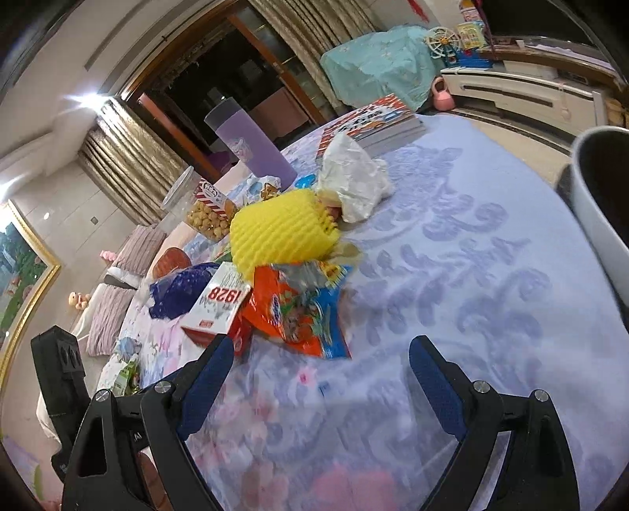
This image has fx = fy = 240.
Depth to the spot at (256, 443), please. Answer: 13.3 cm
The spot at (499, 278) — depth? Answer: 10.6 cm
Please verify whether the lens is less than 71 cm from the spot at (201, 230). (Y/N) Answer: Y
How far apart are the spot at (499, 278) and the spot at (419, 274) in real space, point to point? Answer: 5.2 cm
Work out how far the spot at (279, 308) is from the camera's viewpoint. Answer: 14.9 cm
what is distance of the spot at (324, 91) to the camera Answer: 194.3 cm
